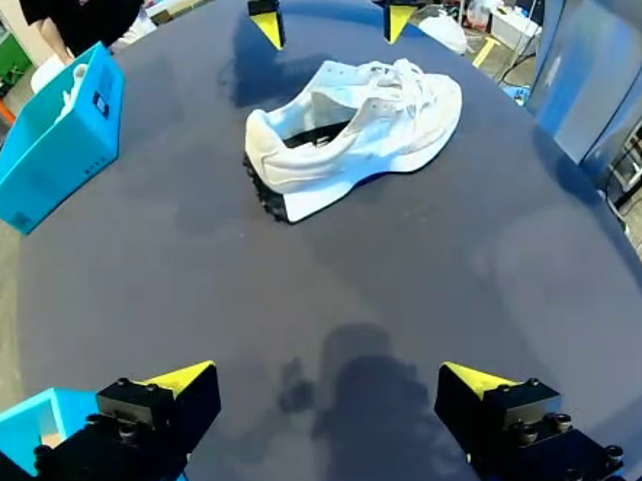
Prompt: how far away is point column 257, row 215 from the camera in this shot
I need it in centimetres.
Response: approximately 35.4 centimeters

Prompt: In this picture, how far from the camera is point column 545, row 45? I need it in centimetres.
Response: approximately 51.0 centimeters

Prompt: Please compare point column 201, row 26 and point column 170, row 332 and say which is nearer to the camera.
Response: point column 170, row 332

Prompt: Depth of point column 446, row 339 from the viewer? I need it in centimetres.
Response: approximately 26.8 centimeters

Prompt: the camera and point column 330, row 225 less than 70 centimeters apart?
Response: yes

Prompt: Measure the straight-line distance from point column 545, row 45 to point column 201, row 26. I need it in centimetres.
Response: approximately 92.5 centimeters

